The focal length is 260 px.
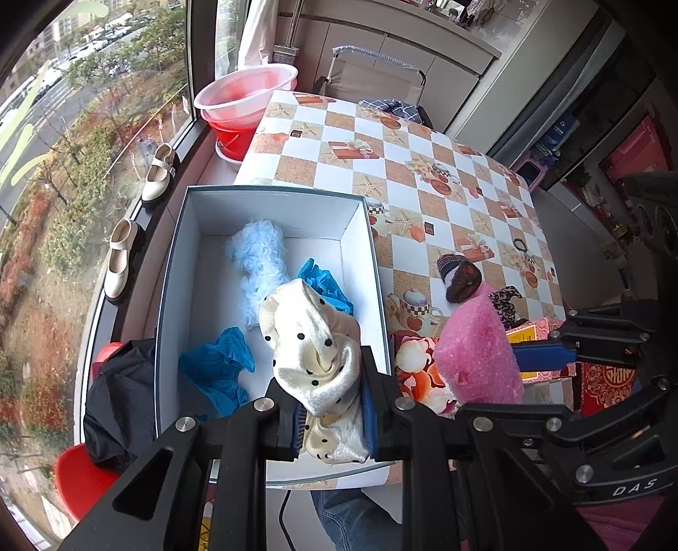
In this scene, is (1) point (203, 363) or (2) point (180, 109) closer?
(1) point (203, 363)

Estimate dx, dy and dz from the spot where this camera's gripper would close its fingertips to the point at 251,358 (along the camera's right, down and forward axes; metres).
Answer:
(-0.084, 0.037, 0.123)

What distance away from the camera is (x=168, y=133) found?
83.3 cm

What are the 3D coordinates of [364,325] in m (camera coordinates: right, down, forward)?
(0.034, 0.039, 0.279)

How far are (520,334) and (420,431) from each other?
0.30m

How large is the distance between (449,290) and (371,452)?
33.3 centimetres

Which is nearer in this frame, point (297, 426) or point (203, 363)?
point (297, 426)

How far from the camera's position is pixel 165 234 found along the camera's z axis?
80.8 cm

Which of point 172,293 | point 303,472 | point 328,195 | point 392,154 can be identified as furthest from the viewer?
point 392,154

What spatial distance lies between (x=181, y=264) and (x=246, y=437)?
0.763ft

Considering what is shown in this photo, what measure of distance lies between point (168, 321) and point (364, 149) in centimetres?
46.0

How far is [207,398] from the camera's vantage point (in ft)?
0.79

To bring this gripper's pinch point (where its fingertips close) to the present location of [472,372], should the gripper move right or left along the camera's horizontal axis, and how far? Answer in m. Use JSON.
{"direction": "right", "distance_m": 0.059}

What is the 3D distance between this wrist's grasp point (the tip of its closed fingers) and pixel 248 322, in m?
0.17

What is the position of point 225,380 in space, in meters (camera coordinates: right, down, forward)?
(-0.116, 0.099, 0.253)

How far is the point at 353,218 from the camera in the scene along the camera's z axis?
1.045ft

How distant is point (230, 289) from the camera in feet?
1.01

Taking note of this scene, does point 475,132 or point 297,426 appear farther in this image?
point 475,132

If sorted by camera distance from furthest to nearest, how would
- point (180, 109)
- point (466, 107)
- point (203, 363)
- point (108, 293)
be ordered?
1. point (466, 107)
2. point (180, 109)
3. point (108, 293)
4. point (203, 363)

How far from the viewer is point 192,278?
11.22 inches

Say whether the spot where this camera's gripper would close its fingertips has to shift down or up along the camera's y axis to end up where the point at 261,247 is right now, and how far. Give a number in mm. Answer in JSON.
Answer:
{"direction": "up", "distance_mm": 83}

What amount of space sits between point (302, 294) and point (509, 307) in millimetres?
398

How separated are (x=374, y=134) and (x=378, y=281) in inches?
16.24

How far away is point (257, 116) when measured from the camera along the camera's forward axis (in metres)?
0.72

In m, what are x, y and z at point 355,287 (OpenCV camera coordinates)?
(0.028, -0.002, 0.310)

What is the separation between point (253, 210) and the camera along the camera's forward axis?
291 mm

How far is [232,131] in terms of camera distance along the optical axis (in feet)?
2.52
